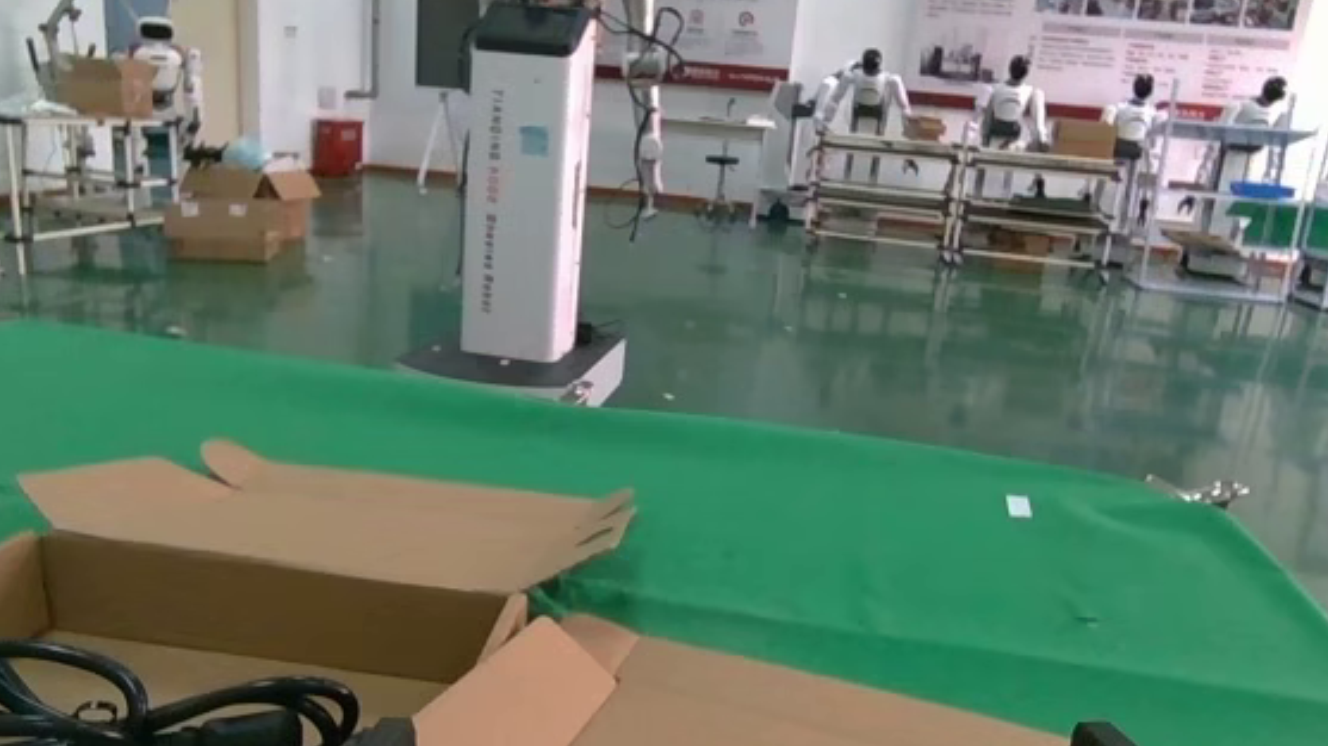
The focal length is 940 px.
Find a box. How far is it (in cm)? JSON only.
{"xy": [113, 89], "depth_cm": 458.5}
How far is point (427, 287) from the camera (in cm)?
441.6
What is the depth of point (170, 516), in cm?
51.5
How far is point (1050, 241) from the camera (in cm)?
586.3
